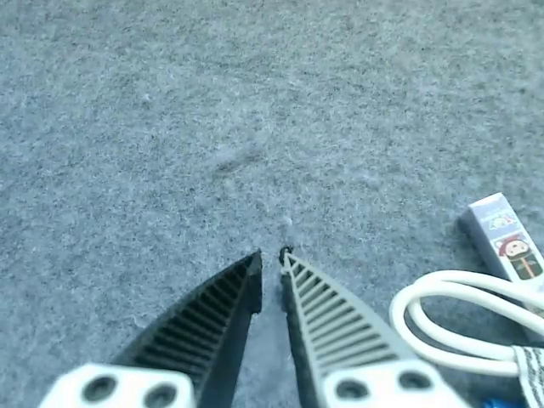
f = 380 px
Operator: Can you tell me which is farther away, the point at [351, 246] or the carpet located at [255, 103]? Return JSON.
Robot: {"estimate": "carpet located at [255, 103]"}
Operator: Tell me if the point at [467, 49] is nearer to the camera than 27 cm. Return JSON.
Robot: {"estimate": true}
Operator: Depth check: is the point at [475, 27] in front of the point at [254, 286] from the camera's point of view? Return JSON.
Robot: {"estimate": false}
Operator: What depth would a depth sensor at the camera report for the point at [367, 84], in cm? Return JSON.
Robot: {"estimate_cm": 21.4}
